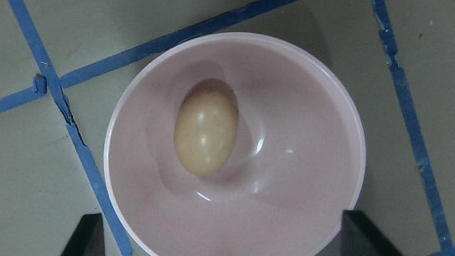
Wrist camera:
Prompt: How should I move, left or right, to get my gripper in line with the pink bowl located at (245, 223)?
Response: Right

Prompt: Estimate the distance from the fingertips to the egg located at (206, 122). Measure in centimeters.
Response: Approximately 10.0 centimeters

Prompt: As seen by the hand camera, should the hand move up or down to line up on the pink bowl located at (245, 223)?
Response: Down

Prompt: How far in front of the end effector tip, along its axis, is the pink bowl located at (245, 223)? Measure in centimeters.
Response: Approximately 9.7 centimeters

